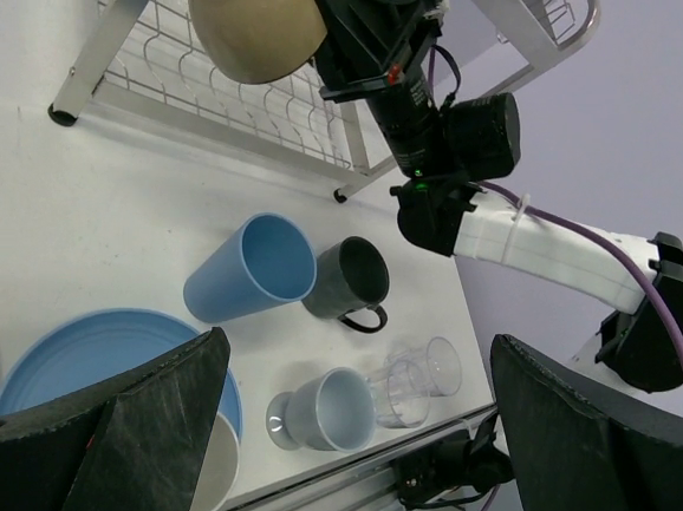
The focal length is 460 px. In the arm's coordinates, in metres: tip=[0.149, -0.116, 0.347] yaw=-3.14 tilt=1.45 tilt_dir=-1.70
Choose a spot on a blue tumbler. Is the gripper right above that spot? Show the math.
Blue tumbler: pixel (264, 268)
Where the gripper would land: (35, 451)
Gap right in the picture ≈ 0.130 m
Gap up in the picture ≈ 0.198 m
Picture right, in the arm's axes = (cos(yaw), sin(yaw)) = (cos(-3.14), sin(-3.14)) = (-1.000, -0.002)
Picture up, in the arm's axes = (-sin(yaw), cos(yaw)) = (0.002, -1.000)
Move = gap right * picture right + gap up * picture up = 0.130 * (-1.000, -0.002) + 0.198 * (0.002, -1.000) = (-0.130, -0.198) m
New position = tip + move = (0.149, -0.116) + (-0.130, -0.198) = (0.019, -0.314) m
Length of the move = sqrt((-0.130)^2 + (-0.198)^2) = 0.237 m
Lined up (within 0.02 m)? 0.237 >= 0.02, so no
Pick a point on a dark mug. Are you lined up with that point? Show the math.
Dark mug: pixel (352, 272)
Where the gripper would land: (35, 451)
Gap right in the picture ≈ 0.255 m
Gap up in the picture ≈ 0.249 m
Picture right, in the arm's axes = (cos(yaw), sin(yaw)) = (cos(-3.14), sin(-3.14)) = (-1.000, -0.002)
Picture up, in the arm's axes = (-sin(yaw), cos(yaw)) = (0.002, -1.000)
Move = gap right * picture right + gap up * picture up = 0.255 * (-1.000, -0.002) + 0.249 * (0.002, -1.000) = (-0.255, -0.250) m
New position = tip + move = (0.149, -0.116) + (-0.255, -0.250) = (-0.106, -0.366) m
Length of the move = sqrt((-0.255)^2 + (-0.250)^2) = 0.357 m
Lined up (within 0.02 m)? 0.357 >= 0.02, so no
